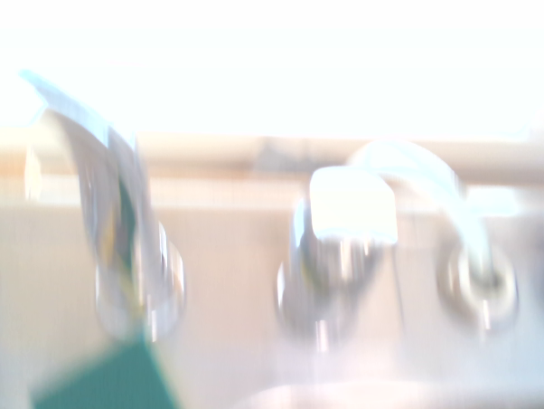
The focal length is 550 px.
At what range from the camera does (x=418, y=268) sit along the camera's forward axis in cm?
53.1

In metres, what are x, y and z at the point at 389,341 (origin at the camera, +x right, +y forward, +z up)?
(0.106, 0.501, -0.124)

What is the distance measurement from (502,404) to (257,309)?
0.761 feet

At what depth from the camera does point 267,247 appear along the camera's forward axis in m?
0.524

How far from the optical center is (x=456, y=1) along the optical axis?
0.503 meters

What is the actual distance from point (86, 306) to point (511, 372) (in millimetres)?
385

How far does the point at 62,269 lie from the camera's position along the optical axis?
1.636 ft

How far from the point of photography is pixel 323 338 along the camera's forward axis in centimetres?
49.5

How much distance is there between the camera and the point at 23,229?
0.510 meters

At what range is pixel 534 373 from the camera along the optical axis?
50.3 cm

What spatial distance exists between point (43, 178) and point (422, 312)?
0.381 metres

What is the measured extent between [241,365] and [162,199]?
0.569ft

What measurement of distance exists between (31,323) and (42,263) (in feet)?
0.175

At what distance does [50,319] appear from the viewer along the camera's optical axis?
480mm

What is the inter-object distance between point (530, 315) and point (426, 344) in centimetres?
10.8

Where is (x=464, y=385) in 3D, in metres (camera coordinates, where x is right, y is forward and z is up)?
(0.172, 0.492, -0.160)

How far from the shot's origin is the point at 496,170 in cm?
57.9

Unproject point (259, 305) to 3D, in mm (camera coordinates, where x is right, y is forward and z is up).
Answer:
(-11, 502, -92)
